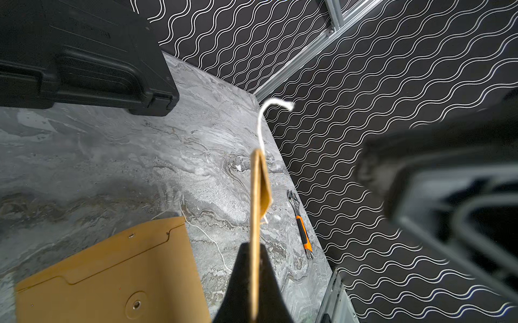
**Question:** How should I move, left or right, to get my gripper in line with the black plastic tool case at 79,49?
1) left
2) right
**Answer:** 1)

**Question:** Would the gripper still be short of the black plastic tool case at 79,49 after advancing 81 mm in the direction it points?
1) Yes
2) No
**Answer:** 1)

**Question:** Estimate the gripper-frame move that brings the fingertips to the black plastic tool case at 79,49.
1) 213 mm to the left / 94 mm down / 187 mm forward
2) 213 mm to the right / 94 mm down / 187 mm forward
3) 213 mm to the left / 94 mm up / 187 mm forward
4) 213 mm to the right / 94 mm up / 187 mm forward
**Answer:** 3)

